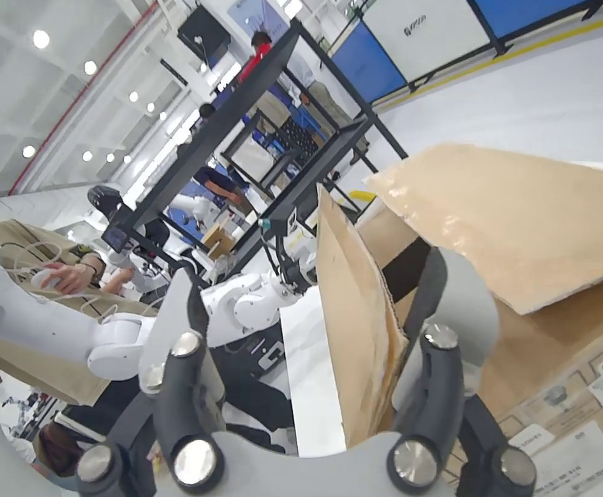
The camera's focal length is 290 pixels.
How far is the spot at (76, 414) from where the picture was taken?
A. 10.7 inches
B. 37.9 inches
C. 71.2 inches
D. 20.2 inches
B. 37.9 inches

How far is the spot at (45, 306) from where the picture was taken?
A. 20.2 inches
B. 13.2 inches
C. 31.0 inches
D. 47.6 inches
A. 20.2 inches

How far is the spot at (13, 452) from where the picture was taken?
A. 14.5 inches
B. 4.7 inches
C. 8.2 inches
A. 14.5 inches

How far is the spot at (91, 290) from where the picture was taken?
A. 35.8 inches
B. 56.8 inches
A. 35.8 inches

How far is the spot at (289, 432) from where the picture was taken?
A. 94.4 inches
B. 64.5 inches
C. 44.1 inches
C. 44.1 inches

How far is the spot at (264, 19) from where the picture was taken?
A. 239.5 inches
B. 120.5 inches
B. 120.5 inches

